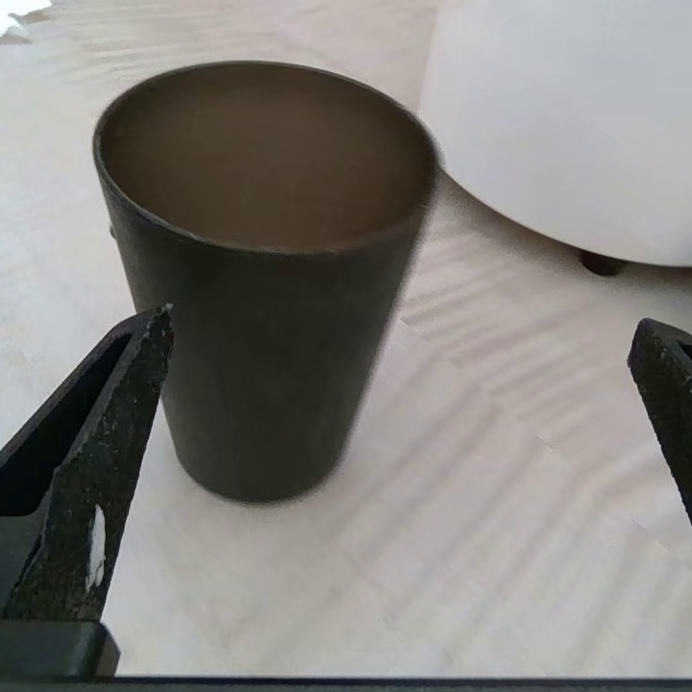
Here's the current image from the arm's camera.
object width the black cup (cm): 7
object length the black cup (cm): 12
